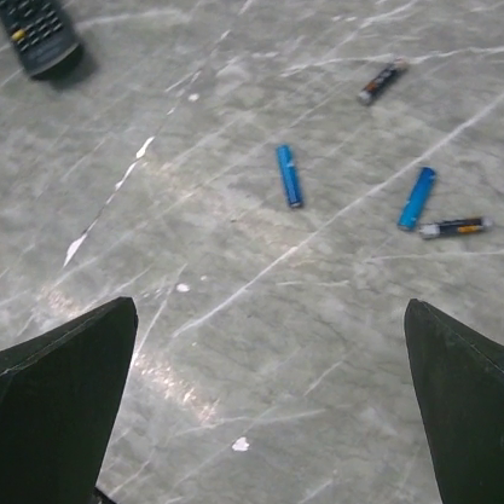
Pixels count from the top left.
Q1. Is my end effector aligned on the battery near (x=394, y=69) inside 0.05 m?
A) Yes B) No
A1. B

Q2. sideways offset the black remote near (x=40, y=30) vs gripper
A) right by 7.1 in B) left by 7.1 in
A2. B

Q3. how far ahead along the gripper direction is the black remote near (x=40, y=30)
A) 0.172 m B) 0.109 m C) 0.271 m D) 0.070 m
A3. C

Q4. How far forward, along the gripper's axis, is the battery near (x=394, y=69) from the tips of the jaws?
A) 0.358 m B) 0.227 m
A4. B

